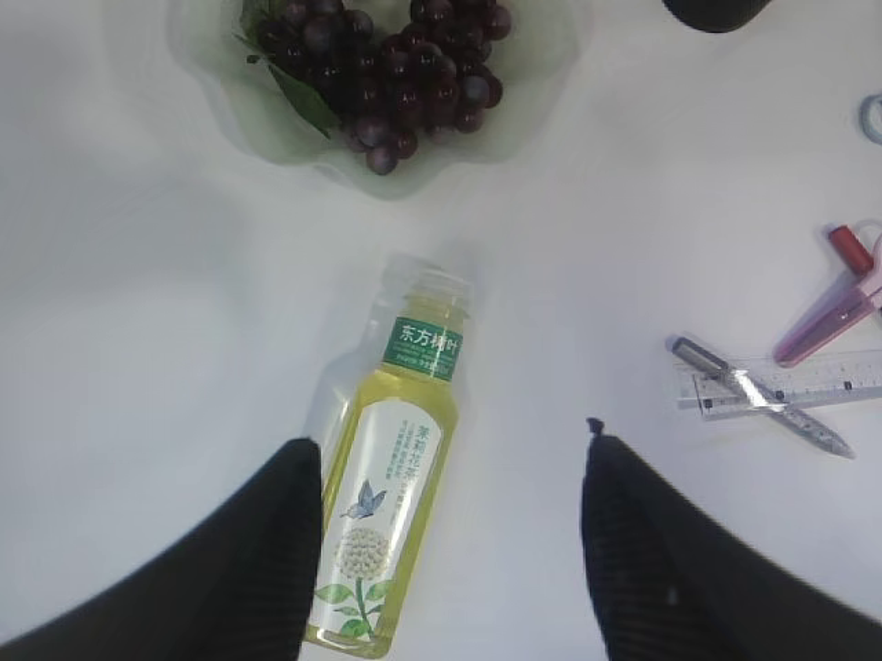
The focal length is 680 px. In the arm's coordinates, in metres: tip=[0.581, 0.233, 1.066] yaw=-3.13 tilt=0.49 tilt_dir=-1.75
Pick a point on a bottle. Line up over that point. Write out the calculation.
Bottle: pixel (387, 464)
Going straight down, the gripper lands at: (400, 420)
Gap right in the image ≈ -0.005 m
Gap up in the image ≈ -0.023 m
Image right, in the arm's axes = (cos(yaw), sin(yaw)) = (cos(-3.13), sin(-3.13)) = (-1.000, -0.012)
Image up, in the arm's axes = (-sin(yaw), cos(yaw)) = (0.012, -1.000)
Move = gap right × image right + gap up × image up = -0.005 × (-1.000, -0.012) + (-0.023) × (0.012, -1.000) = (0.005, 0.023) m
New position = tip + move = (0.581, 0.233) + (0.005, 0.023) = (0.586, 0.256) m
Distance to move = √(0.005² + 0.023²) = 0.024 m
Lined up before the move (within 0.02 m)? 0.024 ≥ 0.02, so no
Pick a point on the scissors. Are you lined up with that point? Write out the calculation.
Scissors: pixel (859, 302)
Going straight down, the gripper lands at: (400, 420)
Gap right in the image ≈ 0.293 m
Gap up in the image ≈ 0.075 m
Image right, in the arm's axes = (cos(yaw), sin(yaw)) = (cos(-3.13), sin(-3.13)) = (-1.000, -0.012)
Image up, in the arm's axes = (-sin(yaw), cos(yaw)) = (0.012, -1.000)
Move = gap right × image right + gap up × image up = 0.293 × (-1.000, -0.012) + 0.075 × (0.012, -1.000) = (-0.292, -0.079) m
New position = tip + move = (0.581, 0.233) + (-0.292, -0.079) = (0.289, 0.154) m
Distance to move = √((-0.292)² + (-0.079)²) = 0.302 m
Lined up (within 0.02 m)? 0.302 ≥ 0.02, so no
